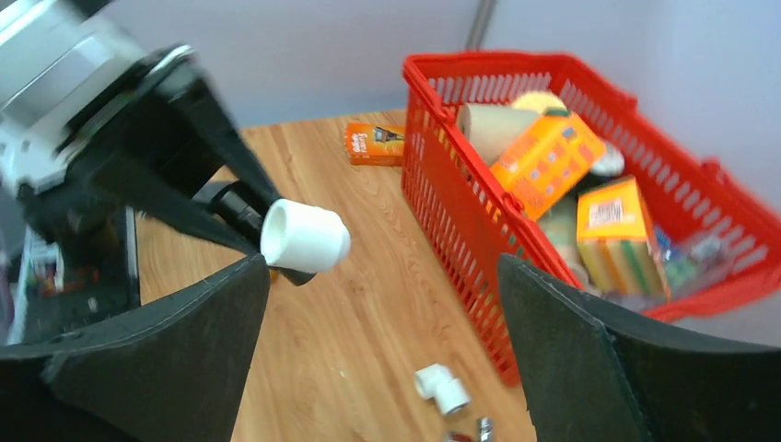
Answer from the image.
Of the dark tube and the red basket at (x=460, y=212), which is closer to the fingertips on the gripper?
Answer:
The dark tube.
Seen from the camera, does the elbow appear closer or farther than the red basket at (x=460, y=212)?
Answer:
Closer.
When the red basket at (x=460, y=212) is moved to the elbow, does it go right or left in the photo?
Answer:
Left.
